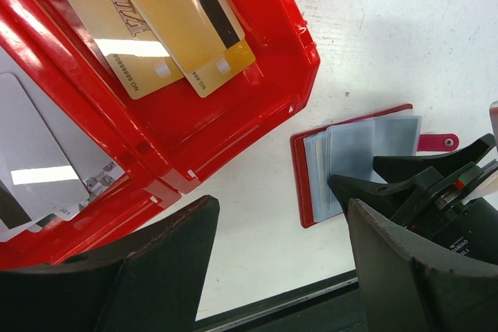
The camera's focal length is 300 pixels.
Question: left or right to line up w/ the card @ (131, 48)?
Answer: Left.

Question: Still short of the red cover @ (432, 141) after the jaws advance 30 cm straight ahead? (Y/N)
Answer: N.

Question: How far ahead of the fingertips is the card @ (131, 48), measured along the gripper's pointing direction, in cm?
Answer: 10.1 cm.

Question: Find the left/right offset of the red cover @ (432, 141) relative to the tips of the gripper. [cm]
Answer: Right: 16.8 cm.

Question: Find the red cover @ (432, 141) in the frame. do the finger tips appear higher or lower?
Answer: Lower.

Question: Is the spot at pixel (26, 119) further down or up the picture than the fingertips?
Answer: Up.

